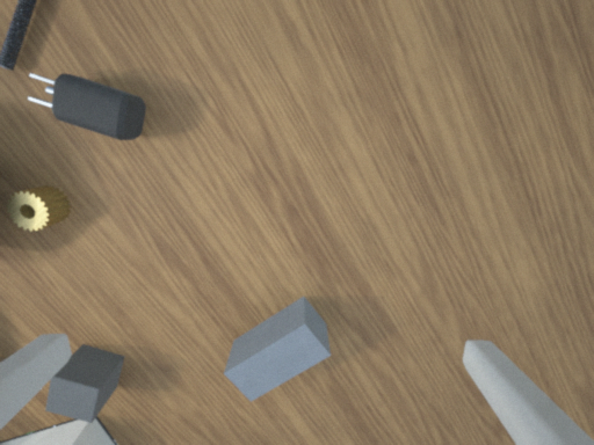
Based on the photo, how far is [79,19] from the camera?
7.13 inches

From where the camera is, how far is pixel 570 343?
246 millimetres

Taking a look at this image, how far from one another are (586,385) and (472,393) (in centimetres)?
9.5

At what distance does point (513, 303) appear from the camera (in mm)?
235

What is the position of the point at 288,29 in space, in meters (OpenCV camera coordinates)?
(-0.005, -0.115, 0.182)

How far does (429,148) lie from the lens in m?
0.202

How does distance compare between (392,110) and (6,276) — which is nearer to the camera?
(392,110)

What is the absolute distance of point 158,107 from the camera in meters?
0.195

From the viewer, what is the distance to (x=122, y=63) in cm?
18.8

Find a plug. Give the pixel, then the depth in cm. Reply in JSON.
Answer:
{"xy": [94, 107], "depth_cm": 17.0}

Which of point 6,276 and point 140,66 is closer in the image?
point 140,66

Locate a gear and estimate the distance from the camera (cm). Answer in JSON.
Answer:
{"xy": [44, 204], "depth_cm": 19.3}

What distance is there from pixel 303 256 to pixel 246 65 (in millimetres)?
132

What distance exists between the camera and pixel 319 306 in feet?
0.778

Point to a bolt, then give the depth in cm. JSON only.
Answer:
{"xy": [16, 34], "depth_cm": 17.6}

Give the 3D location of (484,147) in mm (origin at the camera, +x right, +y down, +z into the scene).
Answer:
(124, -49, 202)

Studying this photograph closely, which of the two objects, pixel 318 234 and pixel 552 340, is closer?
pixel 318 234

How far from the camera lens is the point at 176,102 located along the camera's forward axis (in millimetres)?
194

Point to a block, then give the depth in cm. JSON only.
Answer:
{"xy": [277, 349], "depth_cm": 20.7}

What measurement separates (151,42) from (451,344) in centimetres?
30.4

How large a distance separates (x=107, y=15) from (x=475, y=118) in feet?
0.768
